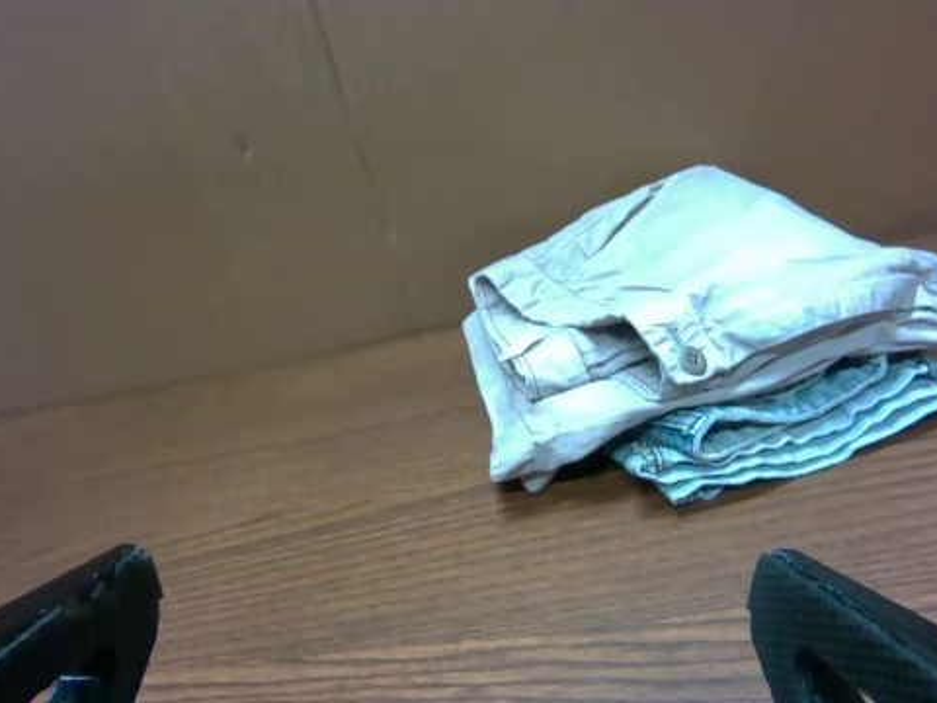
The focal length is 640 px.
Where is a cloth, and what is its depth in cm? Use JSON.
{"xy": [713, 448], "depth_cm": 33.6}
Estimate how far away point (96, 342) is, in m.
0.68
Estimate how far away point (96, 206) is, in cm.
59.3
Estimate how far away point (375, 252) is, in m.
0.60
